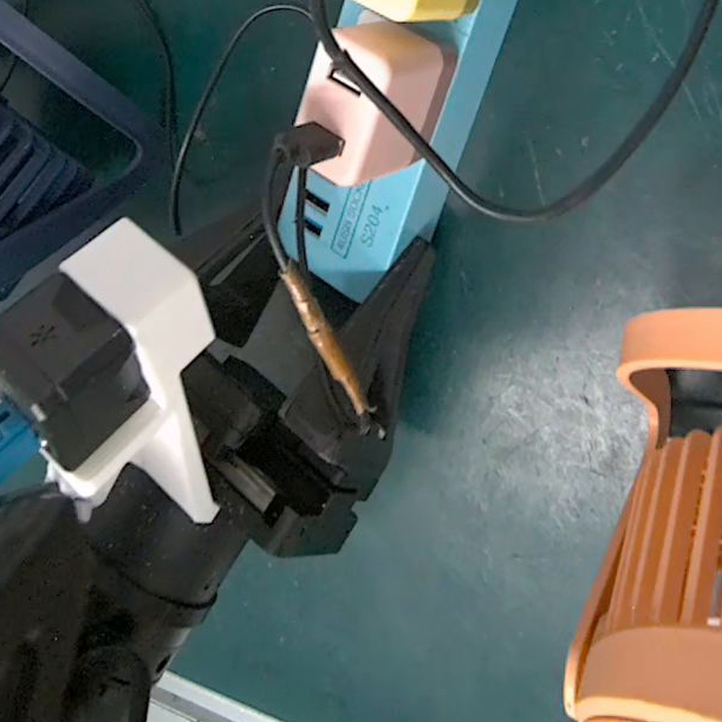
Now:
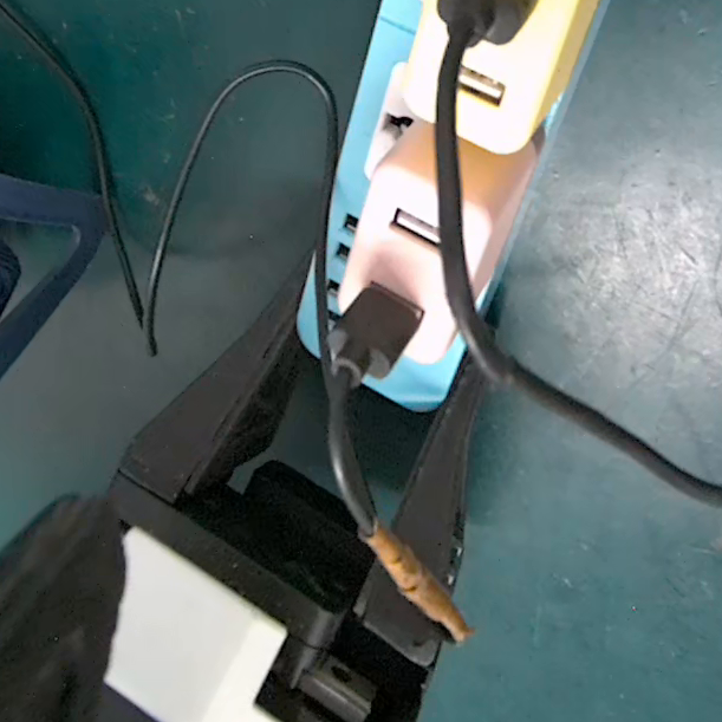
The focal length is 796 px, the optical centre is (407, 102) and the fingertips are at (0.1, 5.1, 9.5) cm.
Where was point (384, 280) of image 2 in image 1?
[319, 119]
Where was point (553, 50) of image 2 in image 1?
out of view
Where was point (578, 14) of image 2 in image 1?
out of view
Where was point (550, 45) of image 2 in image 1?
out of view
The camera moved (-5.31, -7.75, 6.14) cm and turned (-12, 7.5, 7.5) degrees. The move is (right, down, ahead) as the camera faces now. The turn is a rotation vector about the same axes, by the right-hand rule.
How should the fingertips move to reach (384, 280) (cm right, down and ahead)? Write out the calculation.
Same point in image 1: (319, 119)
Lens distortion: small
With the camera's turn undone = (319, 119) rotated by (12, -7.5, -7.5) degrees = (201, -32)
Parallax in y = -32 - 280 = -312 px
Pixels from centre = -32 - 102 = -134 px
Depth = (focal length · move down - pixels from centre · move ahead) / parallax = (796 · (-7.75) - (-134) · 6.14) / (-312) = (-6169 - (-822.76)) / (-312) = -5346.24 / (-312) = 17.1 cm
Right of the camera ≈ -0.5 cm
Down from the camera ≈ 3.6 cm
Offset = (right, down, depth) - fingertips = (-0.5, 3.6, 17.1) - (0.1, 5.1, 9.5) = (-0.6, -1.5, 7.6) cm
Would closing now pinch that exact spot? no
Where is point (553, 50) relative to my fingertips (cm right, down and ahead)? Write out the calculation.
Same point in image 1: out of view, so can't triangulate
Depth ≈ 14.1 cm
Right of the camera = (x - centre x) · depth / focal length = (553 - 407) · 14.1 / 796 = 2.6 cm
Down from the camera = (y - centre y) · depth / focal length = (50 - 102) · 14.1 / 796 = -0.9 cm
Offset = (right, down, depth) - fingertips = (2.6, -0.9, 14.1) - (0.1, 5.1, 9.5) = (2.5, -6.0, 4.6) cm
Would closing now pinch that exact spot? no
